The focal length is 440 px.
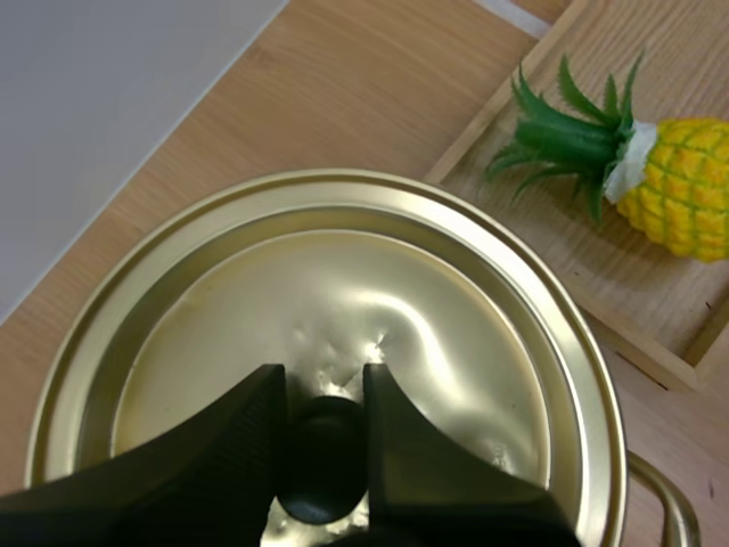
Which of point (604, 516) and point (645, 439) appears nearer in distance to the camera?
point (604, 516)

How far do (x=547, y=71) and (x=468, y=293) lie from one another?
0.549 ft

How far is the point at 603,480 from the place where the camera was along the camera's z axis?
0.446ft

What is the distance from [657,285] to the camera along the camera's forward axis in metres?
0.22

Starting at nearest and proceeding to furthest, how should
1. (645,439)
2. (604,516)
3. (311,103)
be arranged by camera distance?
1. (604,516)
2. (645,439)
3. (311,103)

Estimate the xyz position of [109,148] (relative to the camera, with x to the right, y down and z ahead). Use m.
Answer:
(-0.161, -0.075, 0.269)

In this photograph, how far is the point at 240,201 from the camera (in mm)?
139

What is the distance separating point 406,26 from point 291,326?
8.42 inches

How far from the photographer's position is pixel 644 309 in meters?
0.22

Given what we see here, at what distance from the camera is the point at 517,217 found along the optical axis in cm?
23.2

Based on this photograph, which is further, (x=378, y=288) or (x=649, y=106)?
(x=649, y=106)

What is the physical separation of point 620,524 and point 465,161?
17.4 cm

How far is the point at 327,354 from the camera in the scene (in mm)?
142

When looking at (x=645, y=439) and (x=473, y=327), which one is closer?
(x=473, y=327)

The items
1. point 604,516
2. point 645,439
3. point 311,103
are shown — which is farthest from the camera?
point 311,103

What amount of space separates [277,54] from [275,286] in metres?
0.19

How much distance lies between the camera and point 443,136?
25.3 centimetres

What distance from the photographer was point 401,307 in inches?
5.70

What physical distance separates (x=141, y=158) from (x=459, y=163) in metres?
0.19

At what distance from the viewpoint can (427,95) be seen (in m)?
0.26

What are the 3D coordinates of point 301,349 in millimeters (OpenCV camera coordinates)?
(-23, 25, 142)

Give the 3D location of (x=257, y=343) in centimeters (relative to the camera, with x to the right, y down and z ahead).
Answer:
(-3.7, 2.3, 14.2)

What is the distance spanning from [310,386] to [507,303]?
69 millimetres
